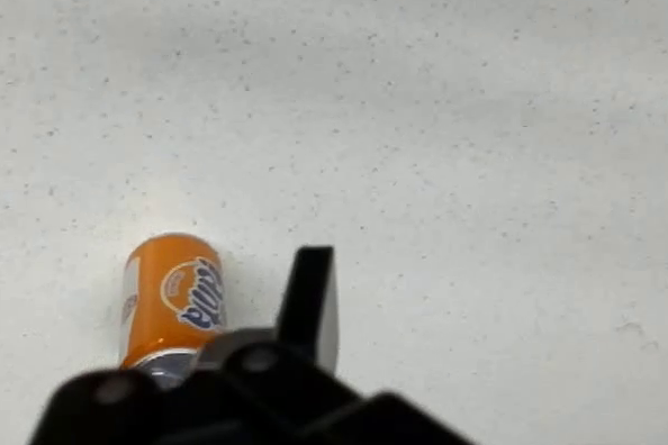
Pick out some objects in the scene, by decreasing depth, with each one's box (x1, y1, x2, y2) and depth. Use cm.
orange soda can: [120, 234, 225, 389], 43.0 cm
round metal object: [94, 374, 135, 405], 10.5 cm

